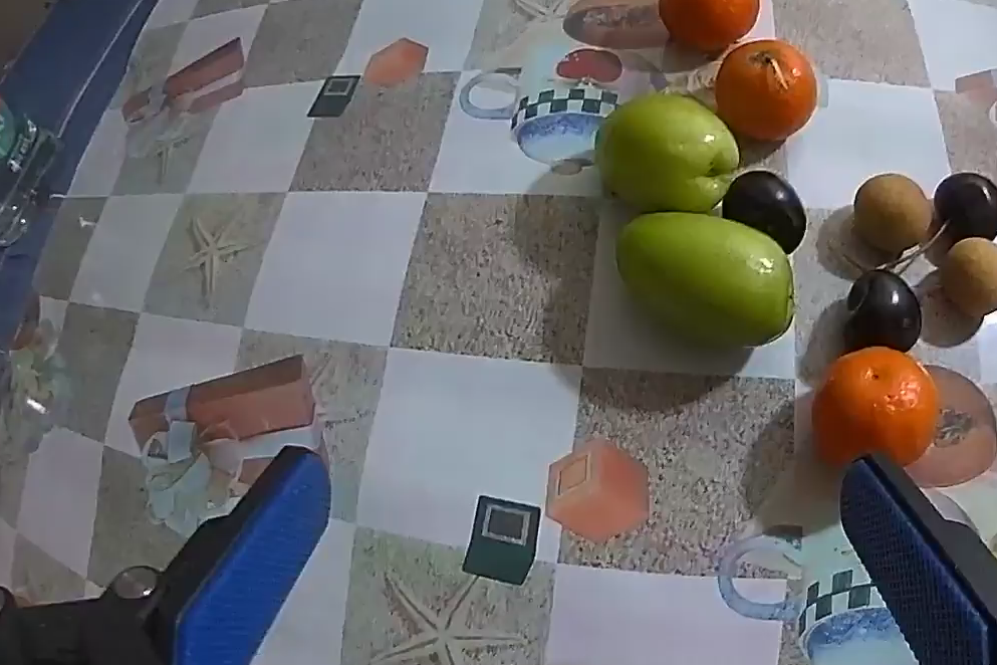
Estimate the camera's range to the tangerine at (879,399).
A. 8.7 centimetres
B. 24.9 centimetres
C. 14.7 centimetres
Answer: C.
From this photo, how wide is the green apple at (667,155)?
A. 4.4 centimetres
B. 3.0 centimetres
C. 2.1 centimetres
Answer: A.
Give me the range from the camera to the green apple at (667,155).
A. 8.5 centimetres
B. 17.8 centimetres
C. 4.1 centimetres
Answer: B.
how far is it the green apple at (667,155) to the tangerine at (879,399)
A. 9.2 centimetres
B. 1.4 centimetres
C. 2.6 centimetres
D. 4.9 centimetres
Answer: A.
